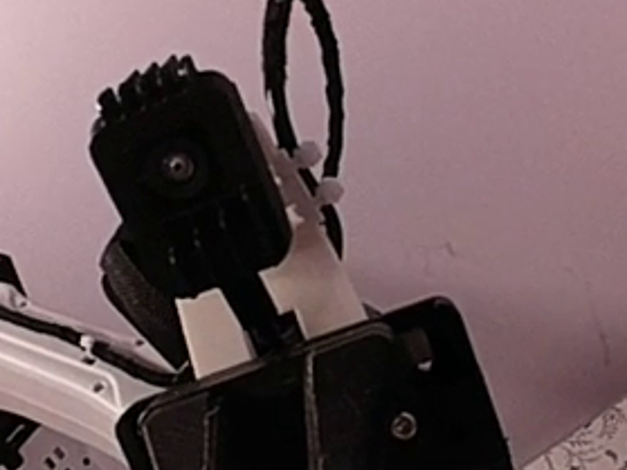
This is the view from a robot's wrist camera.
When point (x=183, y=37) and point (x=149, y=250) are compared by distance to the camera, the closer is point (x=149, y=250).
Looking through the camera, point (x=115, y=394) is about 0.363 m away.
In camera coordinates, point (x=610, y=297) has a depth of 0.733 m.
